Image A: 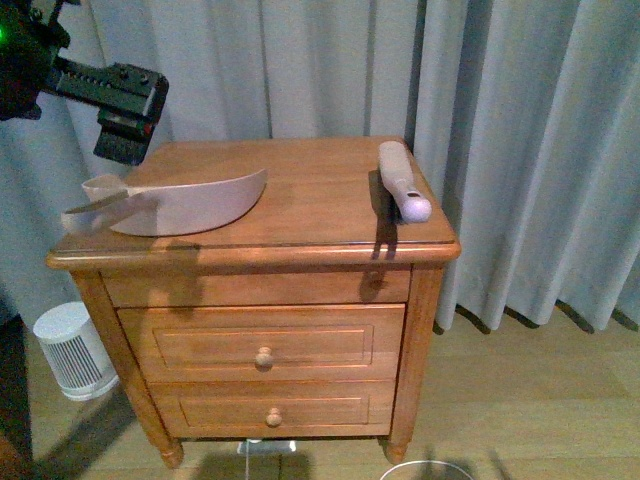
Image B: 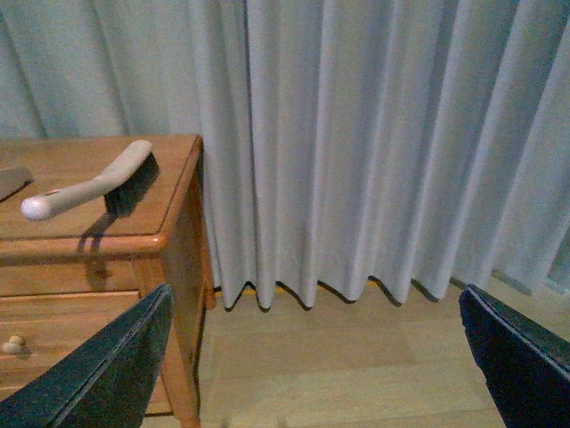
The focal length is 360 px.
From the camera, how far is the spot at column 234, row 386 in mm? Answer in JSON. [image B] {"estimate_mm": 803}
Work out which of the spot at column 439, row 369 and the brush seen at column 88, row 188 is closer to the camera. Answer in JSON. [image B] {"estimate": "brush seen at column 88, row 188"}
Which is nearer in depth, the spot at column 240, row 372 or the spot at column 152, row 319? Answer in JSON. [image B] {"estimate": "spot at column 152, row 319"}
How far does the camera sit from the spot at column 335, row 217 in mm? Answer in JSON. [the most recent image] {"estimate_mm": 918}
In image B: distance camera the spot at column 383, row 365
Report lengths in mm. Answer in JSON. {"estimate_mm": 852}
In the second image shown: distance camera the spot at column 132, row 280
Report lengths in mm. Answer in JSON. {"estimate_mm": 483}
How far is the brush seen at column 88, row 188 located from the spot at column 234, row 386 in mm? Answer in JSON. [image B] {"estimate_mm": 586}
